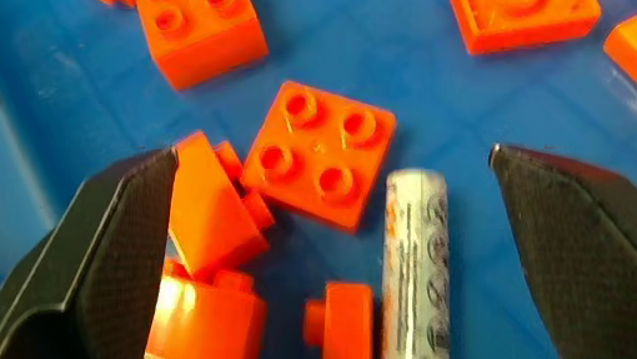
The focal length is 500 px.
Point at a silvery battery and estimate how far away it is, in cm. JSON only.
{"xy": [415, 284], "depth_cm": 10.5}
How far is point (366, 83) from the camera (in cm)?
13.8
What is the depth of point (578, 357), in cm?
7.3
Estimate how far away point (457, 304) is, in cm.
11.0
